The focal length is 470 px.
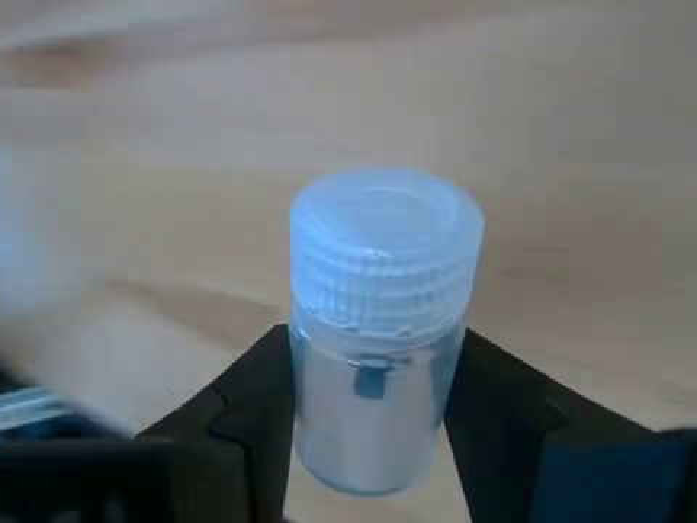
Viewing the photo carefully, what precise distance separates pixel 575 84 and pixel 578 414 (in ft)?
0.201

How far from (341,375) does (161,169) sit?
0.376ft

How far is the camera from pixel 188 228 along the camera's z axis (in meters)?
0.168

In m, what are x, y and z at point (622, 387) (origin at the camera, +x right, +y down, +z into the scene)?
(0.065, 0.030, 0.115)

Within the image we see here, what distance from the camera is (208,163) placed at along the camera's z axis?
0.148 m

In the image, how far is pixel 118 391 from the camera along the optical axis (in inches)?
10.64

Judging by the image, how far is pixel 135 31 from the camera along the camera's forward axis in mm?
138

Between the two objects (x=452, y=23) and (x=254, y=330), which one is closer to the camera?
(x=452, y=23)

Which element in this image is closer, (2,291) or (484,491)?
(484,491)

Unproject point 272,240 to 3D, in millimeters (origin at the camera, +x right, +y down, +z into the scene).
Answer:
(-25, -7, 150)

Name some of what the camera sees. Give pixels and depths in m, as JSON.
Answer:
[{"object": "white ribbed cap", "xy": [385, 249], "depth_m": 0.071}]

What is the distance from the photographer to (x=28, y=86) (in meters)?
0.178

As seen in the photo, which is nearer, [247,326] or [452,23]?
[452,23]

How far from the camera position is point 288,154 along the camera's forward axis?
0.131m

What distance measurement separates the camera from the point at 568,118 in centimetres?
9.4

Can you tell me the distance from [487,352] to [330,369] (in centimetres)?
3.0

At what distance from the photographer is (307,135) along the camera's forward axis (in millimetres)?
126

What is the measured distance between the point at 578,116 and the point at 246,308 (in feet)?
0.404
